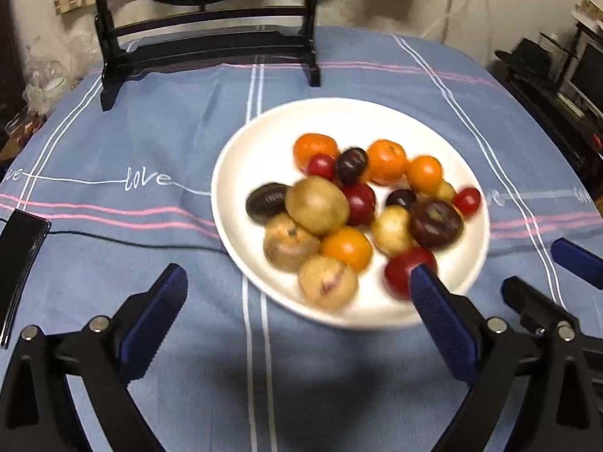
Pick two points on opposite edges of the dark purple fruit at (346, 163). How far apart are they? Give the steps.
Actual span ≈ 2.2 cm
Edges: (337, 158), (362, 172)
Apparent span = √((362 − 337)² + (172 − 158)²) = 29 px
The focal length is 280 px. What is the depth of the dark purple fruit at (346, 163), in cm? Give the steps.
Distance from the camera = focal length × actual span / apparent span = 280 × 2.2 / 29 = 21.2 cm
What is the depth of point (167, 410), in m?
0.13
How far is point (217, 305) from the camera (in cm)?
19.1
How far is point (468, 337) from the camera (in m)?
0.06
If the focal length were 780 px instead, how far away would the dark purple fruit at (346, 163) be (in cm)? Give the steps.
Distance from the camera = focal length × actual span / apparent span = 780 × 2.2 / 29 = 59.2 cm
